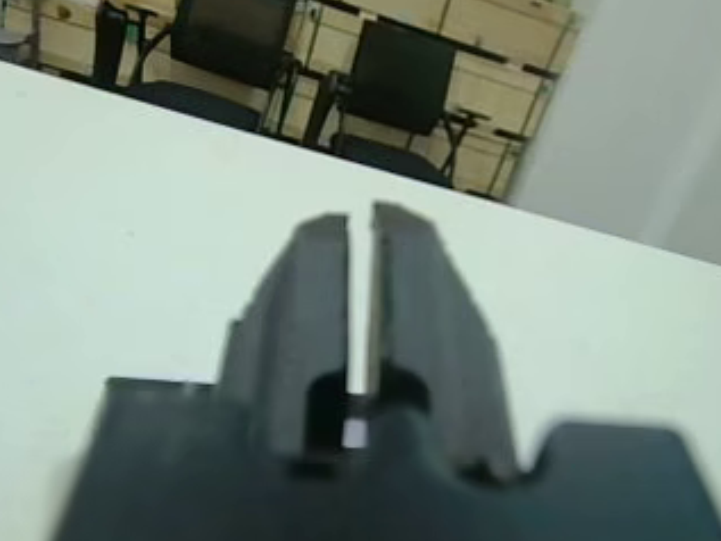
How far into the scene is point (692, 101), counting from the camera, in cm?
About 263.0 centimeters from the camera.
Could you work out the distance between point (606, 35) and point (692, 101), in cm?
~42.3 centimeters
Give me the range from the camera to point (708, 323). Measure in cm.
Roughly 54.1 centimeters.
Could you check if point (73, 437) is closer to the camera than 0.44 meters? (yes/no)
yes
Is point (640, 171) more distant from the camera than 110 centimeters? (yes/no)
yes
